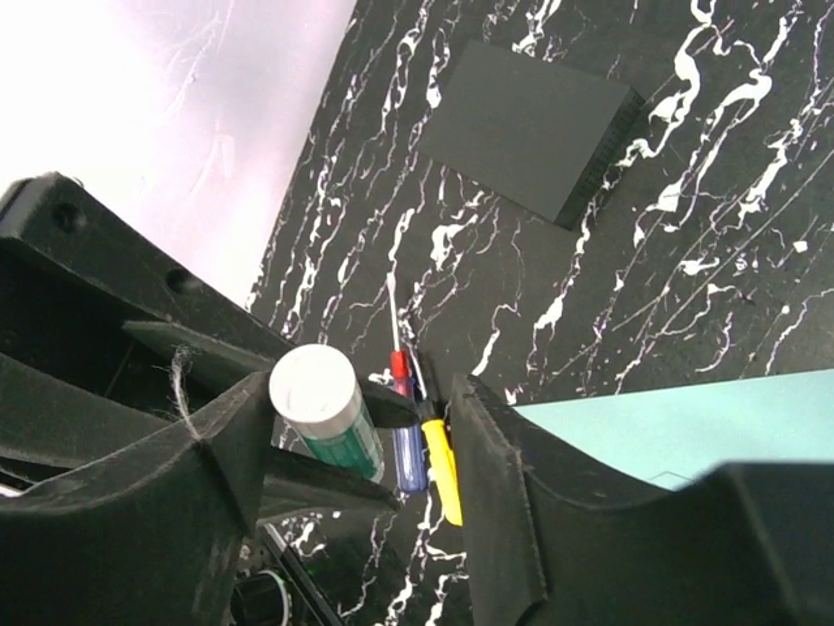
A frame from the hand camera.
Operator: Along the viewing direction, how far away is the glue stick at <313, 378>?
Robot: 0.132 meters
Operator: Tell me which way, left or right, the TCP should go for the teal envelope at <812, 417>.
Robot: right
Operator: how much left or right till im lined up with the glue stick at <313, 378>
Robot: left: 0.010 meters
Operator: how far forward along the tool axis is the teal envelope at <812, 417> relative to the finger tips
Robot: 0.066 meters
